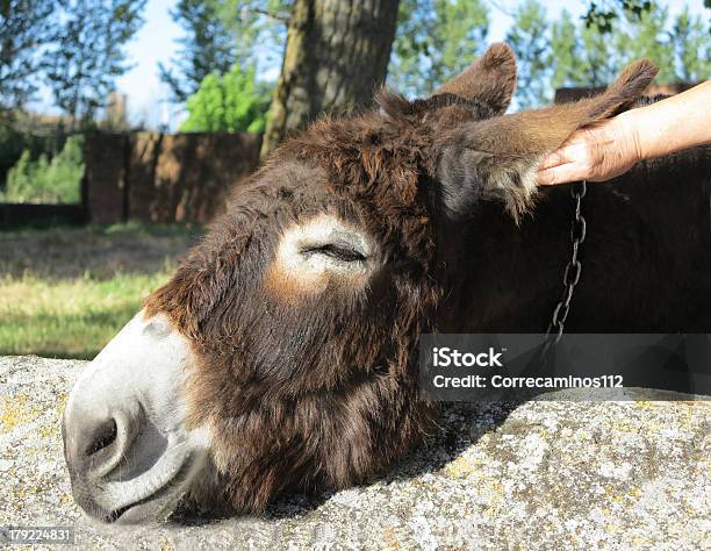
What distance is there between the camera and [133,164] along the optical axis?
21250 millimetres

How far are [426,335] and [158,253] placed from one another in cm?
1173

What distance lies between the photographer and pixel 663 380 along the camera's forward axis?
303 centimetres

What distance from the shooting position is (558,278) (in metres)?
2.76

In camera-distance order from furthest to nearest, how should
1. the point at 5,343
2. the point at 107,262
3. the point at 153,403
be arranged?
the point at 107,262, the point at 5,343, the point at 153,403

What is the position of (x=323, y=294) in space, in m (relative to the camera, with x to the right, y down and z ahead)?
(-0.10, 0.06, 2.38)

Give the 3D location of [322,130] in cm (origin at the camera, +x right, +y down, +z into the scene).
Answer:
(-11, -49, 267)

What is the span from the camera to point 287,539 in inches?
86.0

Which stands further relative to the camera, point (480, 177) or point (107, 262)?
point (107, 262)

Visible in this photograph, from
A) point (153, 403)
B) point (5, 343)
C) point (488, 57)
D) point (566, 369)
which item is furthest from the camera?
point (5, 343)

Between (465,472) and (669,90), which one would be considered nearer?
(465,472)

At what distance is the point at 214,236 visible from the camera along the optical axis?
8.21 ft

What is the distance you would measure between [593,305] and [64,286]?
323 inches

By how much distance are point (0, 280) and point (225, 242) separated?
8.47 meters

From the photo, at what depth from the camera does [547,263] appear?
2.74m

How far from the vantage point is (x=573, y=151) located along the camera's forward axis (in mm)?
2293

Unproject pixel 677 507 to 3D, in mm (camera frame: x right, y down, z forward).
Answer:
(856, 615, 2109)

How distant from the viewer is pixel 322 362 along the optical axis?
238 cm

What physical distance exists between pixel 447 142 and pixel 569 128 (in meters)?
0.44

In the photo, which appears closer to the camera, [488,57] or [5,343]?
[488,57]

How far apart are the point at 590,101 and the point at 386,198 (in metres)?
0.67

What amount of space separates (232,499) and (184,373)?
392 millimetres

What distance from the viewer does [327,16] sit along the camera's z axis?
21.0 feet
